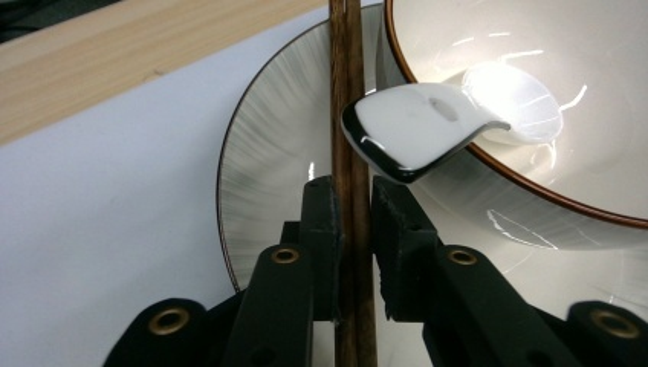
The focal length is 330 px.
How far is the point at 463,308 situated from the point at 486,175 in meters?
0.03

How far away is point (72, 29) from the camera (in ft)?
0.69

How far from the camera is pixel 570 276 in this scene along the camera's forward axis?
0.13m

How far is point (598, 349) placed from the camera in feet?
0.17

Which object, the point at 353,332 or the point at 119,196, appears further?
the point at 119,196

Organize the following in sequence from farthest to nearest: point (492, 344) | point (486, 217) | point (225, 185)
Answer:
point (225, 185) > point (486, 217) > point (492, 344)

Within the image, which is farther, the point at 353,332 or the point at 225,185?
the point at 225,185

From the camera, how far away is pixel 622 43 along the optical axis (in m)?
0.12

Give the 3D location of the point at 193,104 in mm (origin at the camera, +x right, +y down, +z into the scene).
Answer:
(-65, -39, 165)

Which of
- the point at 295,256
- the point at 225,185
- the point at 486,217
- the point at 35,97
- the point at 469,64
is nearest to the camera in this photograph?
the point at 295,256

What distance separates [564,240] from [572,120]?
0.246ft

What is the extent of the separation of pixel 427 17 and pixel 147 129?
13.2 centimetres

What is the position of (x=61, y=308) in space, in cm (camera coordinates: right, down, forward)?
(-10.1, 4.8, 12.6)

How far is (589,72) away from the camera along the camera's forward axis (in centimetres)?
12.9

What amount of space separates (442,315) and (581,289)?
99 millimetres

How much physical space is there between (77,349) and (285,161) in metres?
0.10

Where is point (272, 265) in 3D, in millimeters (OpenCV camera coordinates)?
(-10, 16, 65)

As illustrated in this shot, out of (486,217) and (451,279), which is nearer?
(451,279)

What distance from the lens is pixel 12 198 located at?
0.14 meters

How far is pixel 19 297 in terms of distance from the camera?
0.13 m

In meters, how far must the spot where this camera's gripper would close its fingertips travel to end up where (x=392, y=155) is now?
0.07

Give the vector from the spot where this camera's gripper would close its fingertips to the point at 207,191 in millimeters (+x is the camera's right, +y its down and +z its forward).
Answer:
(-61, -4, 33)

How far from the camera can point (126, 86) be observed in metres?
0.20

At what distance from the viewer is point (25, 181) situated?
5.75 inches

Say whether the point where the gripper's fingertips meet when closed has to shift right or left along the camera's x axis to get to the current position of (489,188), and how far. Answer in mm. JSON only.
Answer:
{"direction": "right", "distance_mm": 30}

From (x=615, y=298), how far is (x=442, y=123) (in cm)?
11.9

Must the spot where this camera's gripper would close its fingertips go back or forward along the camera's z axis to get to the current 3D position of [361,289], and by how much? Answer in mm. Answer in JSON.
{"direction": "back", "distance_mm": 27}
